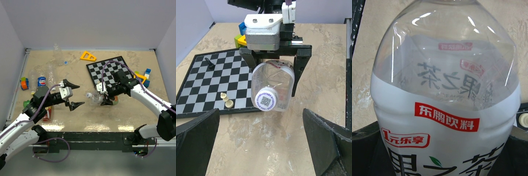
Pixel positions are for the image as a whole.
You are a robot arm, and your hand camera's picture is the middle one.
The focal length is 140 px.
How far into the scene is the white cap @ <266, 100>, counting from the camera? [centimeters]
19.0 cm
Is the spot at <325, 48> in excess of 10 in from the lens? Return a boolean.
true
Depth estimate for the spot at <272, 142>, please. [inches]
14.8 in
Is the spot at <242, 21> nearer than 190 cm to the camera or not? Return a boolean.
true
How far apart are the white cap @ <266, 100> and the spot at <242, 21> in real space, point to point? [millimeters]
763 mm
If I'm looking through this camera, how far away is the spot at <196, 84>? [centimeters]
53.5 cm
